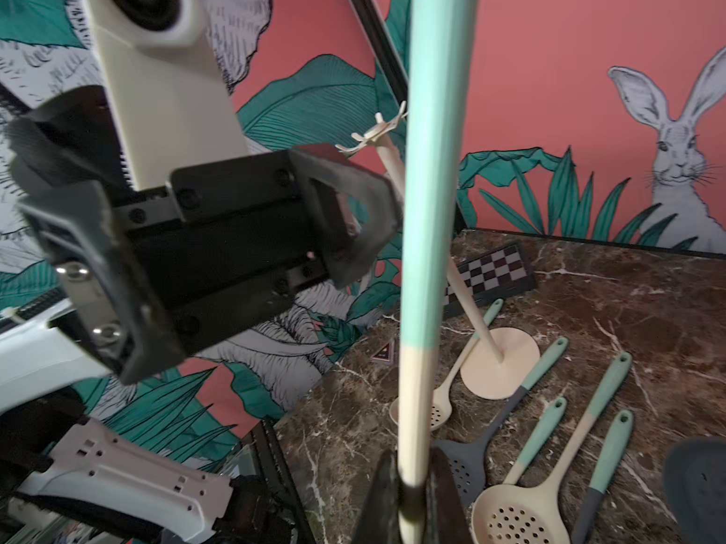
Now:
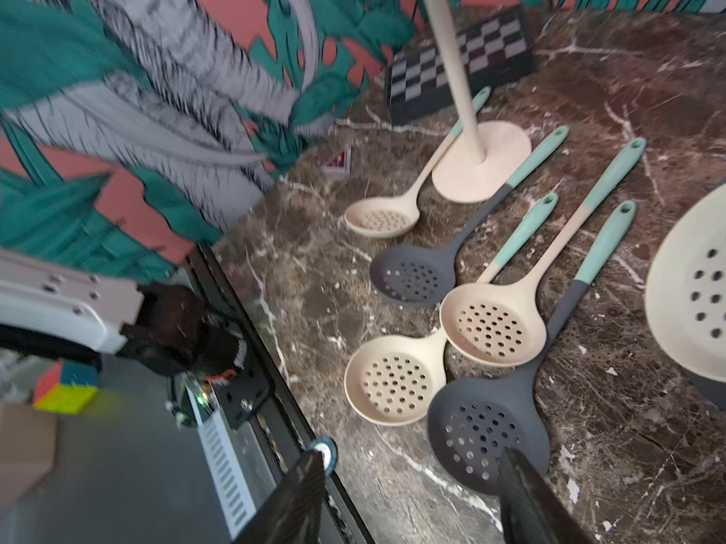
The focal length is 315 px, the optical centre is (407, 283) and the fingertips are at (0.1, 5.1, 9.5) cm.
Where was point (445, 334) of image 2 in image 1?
[476, 542]
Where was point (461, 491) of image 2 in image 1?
out of view
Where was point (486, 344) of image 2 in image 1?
out of view
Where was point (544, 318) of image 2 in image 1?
[567, 526]
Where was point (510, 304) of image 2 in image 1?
[536, 508]
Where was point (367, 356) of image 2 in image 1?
out of view
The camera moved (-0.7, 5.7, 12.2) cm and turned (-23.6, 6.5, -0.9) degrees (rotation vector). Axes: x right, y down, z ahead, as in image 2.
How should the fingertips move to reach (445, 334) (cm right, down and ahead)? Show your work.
Match in image 1: (476, 542)
Lens distortion: small, but non-square pixels can throw off triangulation
Depth by eye ≈ 29.1 cm
Right of the camera ≈ 3.5 cm
Down from the camera ≈ 4.4 cm
Offset = (right, down, depth) − fingertips = (3.5, 4.4, 29.1) − (0.1, 5.1, 9.5) = (3.4, -0.7, 19.6) cm
Between the fingers? no
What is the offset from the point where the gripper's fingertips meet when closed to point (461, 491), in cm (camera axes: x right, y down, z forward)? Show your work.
Match in image 1: out of view, so can't triangulate
Depth by eye ≈ 28.4 cm
Right of the camera ≈ 4.9 cm
Down from the camera ≈ 17.5 cm
Offset = (right, down, depth) − fingertips = (4.9, 17.5, 28.4) − (0.1, 5.1, 9.5) = (4.8, 12.4, 18.9) cm
Between the fingers? no
